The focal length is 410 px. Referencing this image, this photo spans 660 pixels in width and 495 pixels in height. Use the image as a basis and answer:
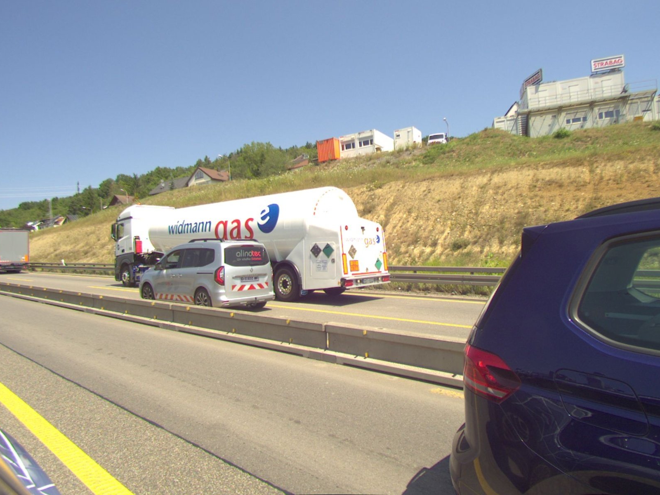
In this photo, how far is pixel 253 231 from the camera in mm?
13326

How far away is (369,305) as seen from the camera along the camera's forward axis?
36.9 ft

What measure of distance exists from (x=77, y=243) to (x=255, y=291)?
55600 millimetres

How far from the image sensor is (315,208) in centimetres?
1163

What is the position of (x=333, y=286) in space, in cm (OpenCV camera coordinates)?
(8, 103, 1122)

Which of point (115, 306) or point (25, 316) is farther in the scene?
point (25, 316)

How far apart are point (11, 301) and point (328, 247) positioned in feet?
38.0

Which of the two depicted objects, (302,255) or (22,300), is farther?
(22,300)

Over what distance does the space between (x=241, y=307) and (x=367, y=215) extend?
477cm

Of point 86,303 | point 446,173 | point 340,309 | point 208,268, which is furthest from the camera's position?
point 446,173

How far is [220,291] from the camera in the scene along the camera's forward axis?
9.40 m

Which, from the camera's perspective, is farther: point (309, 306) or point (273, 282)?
point (309, 306)

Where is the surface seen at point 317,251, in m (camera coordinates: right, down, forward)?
(-0.34, 0.10, 11.53)

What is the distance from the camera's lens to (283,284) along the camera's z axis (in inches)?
391

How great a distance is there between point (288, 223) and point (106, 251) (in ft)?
131

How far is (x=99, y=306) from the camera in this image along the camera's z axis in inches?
416

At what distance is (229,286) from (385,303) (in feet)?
14.5

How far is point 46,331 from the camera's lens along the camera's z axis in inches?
325

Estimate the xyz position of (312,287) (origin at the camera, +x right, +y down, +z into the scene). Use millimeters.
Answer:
(-513, 1117, 11720)

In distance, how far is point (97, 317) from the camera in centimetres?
1005

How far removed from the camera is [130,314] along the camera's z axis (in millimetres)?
9443

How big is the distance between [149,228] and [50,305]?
661cm

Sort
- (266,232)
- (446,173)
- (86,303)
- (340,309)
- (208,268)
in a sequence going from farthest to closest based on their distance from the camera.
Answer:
(446,173) > (266,232) > (86,303) > (340,309) > (208,268)
